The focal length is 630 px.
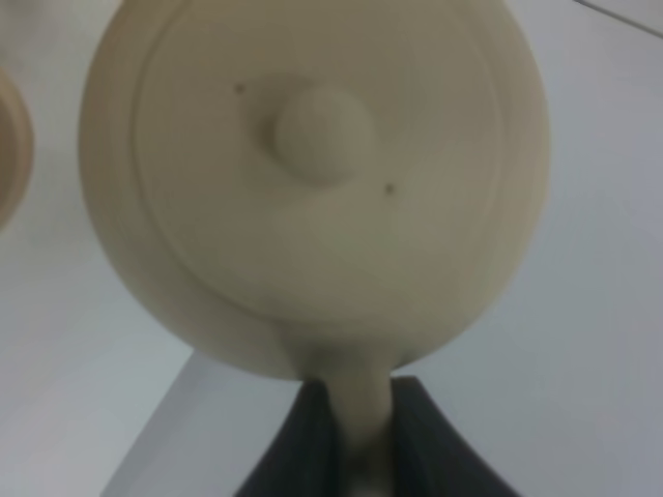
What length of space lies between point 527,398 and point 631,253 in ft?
0.285

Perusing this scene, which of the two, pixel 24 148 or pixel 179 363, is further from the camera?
pixel 179 363

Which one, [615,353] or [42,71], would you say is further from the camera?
[615,353]

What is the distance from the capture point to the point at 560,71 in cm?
33.1

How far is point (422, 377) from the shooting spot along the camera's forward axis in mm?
337

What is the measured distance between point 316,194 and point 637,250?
235 mm

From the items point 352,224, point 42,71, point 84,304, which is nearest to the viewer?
point 352,224

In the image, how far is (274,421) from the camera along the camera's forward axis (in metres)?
0.349

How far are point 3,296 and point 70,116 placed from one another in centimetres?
6.8

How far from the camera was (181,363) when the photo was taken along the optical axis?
1.135ft

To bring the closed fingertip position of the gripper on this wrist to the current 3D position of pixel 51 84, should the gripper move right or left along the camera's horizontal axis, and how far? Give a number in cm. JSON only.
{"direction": "left", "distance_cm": 8.9}

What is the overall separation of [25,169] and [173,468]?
25.4cm

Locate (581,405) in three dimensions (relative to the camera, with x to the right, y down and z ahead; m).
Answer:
(0.121, 0.076, 0.311)

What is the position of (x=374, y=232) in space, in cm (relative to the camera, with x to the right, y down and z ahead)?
(0.8, -0.3, 12.5)

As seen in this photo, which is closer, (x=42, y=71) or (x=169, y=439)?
(x=42, y=71)

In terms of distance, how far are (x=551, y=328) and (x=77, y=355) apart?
0.730ft

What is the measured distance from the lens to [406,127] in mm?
124

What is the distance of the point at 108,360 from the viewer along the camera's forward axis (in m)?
0.292

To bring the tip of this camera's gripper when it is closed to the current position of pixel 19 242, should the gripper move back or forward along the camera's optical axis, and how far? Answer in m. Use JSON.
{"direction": "forward", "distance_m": 0.095}

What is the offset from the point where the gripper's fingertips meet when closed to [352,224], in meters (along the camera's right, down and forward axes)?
(0.001, -0.035, 0.005)

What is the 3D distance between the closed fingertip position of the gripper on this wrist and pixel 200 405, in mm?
258

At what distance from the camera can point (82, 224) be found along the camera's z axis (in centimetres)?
23.4

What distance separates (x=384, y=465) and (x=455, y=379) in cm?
23.2

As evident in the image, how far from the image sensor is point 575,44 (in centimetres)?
33.1

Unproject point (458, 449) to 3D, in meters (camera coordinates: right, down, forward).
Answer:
(0.018, 0.028, 0.090)

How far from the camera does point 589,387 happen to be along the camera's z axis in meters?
0.311

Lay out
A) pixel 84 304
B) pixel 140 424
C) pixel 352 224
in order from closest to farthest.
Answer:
pixel 352 224
pixel 84 304
pixel 140 424
